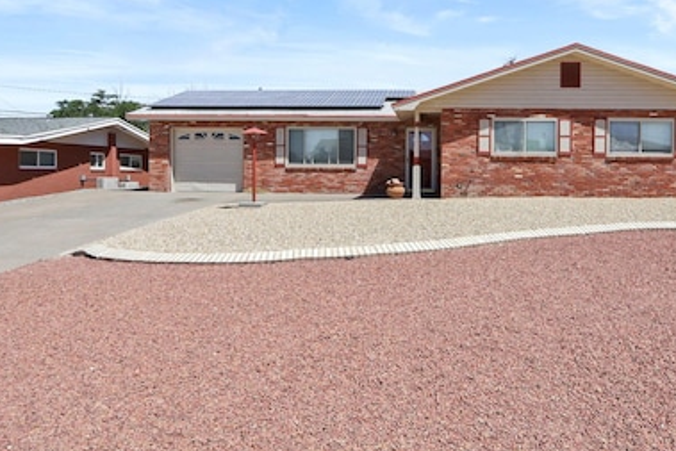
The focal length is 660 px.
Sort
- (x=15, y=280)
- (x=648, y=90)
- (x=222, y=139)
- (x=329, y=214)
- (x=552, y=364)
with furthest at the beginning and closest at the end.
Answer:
(x=222, y=139) > (x=648, y=90) > (x=329, y=214) > (x=15, y=280) > (x=552, y=364)

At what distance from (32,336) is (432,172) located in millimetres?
16211

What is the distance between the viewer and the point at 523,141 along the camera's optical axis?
17509mm

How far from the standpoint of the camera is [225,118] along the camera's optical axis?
21900mm

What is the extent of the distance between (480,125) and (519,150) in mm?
1279

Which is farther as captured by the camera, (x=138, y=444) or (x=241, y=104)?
(x=241, y=104)

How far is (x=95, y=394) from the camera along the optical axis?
15.2 feet

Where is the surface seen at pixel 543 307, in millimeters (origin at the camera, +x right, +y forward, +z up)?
(1939, 6168, -773)

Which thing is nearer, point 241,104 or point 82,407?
point 82,407

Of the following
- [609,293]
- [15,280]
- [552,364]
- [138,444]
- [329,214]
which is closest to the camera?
[138,444]

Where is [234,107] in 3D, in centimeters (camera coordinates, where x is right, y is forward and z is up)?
(-352, 2301, 407)

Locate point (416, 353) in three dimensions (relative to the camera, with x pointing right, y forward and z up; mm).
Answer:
(605, 5088, -970)

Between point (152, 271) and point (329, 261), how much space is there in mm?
2196

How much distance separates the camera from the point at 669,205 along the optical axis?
1482cm

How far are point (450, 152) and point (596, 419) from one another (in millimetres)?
14276

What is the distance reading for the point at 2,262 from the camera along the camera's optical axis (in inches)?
397

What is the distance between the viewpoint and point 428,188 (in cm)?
2114

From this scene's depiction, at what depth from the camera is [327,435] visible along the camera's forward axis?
3816 mm

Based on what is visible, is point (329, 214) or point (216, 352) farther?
point (329, 214)

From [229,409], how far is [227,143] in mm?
18863

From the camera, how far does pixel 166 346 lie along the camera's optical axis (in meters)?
5.56

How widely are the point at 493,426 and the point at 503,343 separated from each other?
4.95 feet

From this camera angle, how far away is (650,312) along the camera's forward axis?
19.2 feet
